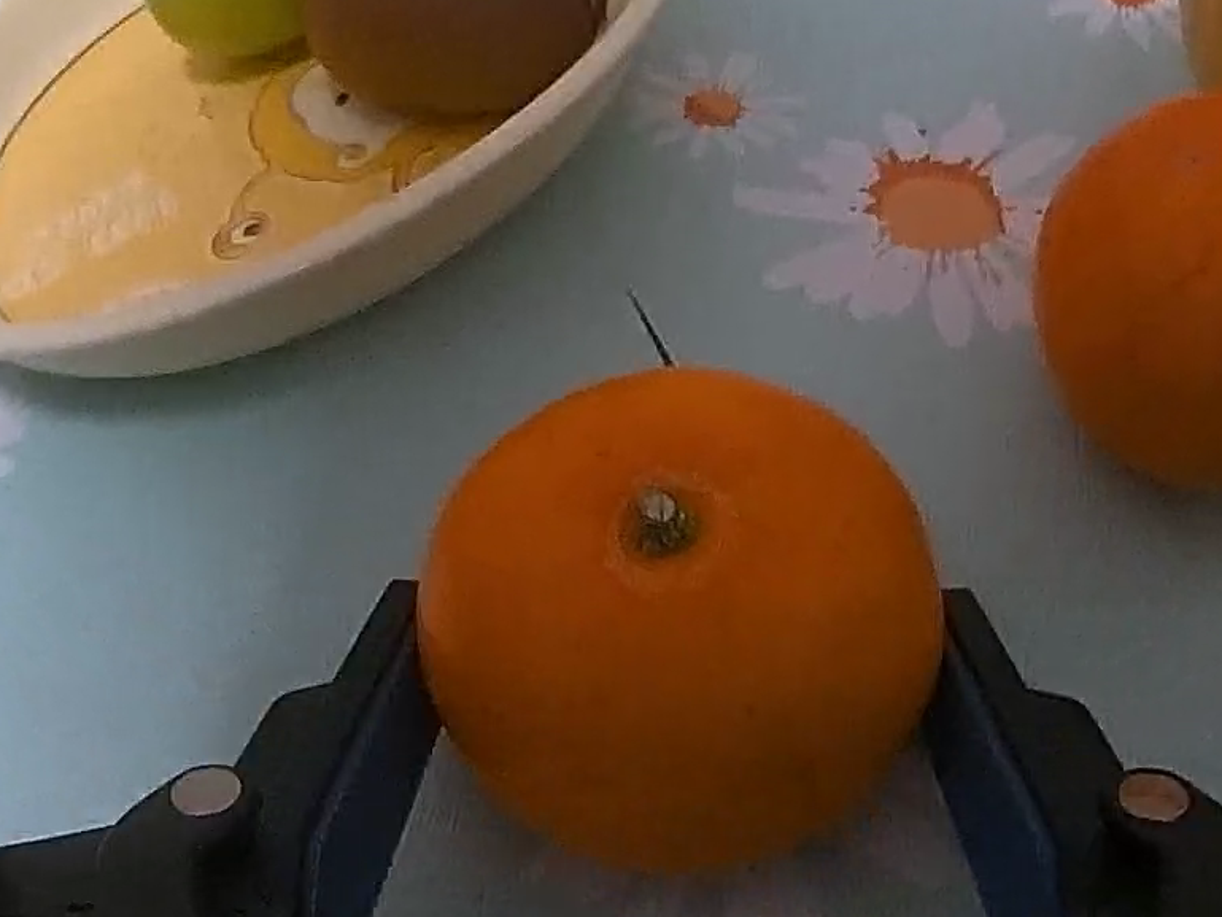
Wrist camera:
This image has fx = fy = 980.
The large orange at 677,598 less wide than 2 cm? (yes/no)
no
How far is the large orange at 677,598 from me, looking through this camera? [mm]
Somewhere near 87 mm.
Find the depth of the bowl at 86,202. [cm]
I'd estimate 19.1 cm.
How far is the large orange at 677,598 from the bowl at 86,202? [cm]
About 17.9 cm, straight-line.
